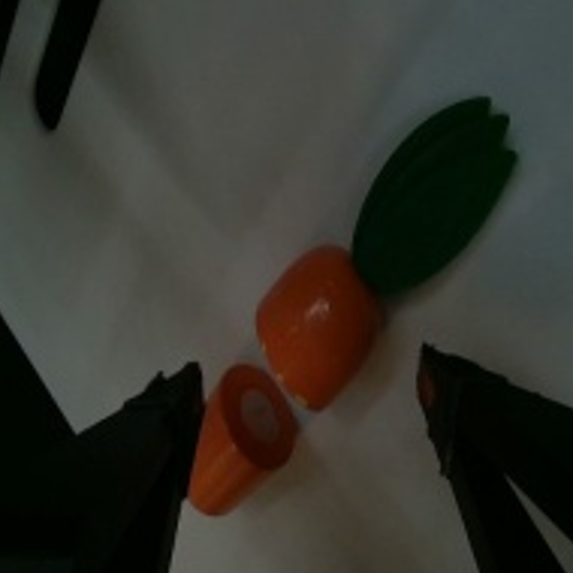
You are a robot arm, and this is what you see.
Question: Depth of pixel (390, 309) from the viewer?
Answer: 15.8 cm.

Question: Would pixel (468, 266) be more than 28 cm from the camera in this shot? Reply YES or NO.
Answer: NO.

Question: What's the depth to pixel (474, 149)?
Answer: 13.1 cm.

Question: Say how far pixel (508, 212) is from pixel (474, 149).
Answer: 1.8 cm.

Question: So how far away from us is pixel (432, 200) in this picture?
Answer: 13.8 cm.

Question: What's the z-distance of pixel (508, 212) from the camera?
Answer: 13.7 cm.

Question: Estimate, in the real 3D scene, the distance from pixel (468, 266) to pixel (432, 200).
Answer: 2.1 cm.

